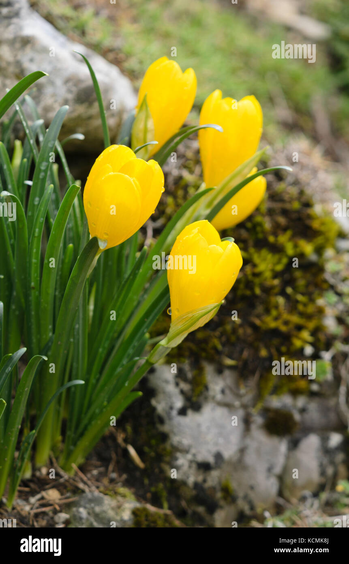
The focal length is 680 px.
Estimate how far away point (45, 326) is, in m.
0.330
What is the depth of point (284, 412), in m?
0.449
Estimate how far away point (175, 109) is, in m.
0.327
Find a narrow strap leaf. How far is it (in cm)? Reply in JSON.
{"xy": [53, 267], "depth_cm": 31.5}
